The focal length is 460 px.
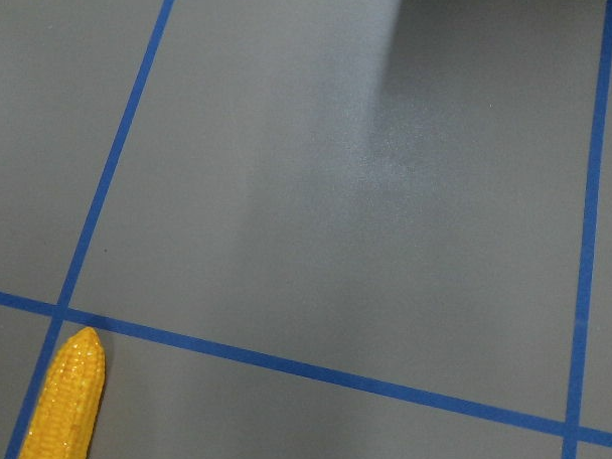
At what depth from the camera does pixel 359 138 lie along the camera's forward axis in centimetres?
39.9

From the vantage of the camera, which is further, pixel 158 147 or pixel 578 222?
pixel 158 147

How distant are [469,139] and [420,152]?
0.142ft

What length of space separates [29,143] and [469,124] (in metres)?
0.388

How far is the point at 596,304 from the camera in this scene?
14.13 inches

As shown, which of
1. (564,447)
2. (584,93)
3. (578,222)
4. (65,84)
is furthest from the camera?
(65,84)

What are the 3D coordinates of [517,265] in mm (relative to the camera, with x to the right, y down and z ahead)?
(167, 28, 368)

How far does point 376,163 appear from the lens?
1.288 ft

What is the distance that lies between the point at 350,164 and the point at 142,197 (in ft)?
0.590

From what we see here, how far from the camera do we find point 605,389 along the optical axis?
0.345m

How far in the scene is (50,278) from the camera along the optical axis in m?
0.384

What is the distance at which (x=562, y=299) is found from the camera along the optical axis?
1.182 feet

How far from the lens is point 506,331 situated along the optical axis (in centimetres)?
35.7

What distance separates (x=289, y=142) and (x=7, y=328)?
278 millimetres

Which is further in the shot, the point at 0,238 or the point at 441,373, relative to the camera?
the point at 0,238

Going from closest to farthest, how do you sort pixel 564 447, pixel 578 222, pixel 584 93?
1. pixel 564 447
2. pixel 578 222
3. pixel 584 93

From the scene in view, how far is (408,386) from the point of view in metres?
0.351

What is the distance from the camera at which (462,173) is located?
387mm

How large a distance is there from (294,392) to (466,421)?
0.129 metres

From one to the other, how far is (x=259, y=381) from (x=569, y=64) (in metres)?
0.375

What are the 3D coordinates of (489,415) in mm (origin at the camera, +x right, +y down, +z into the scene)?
(136, 137, 344)

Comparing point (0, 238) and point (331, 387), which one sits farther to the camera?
point (0, 238)

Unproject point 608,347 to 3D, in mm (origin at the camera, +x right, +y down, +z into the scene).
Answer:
(228, 89, 351)
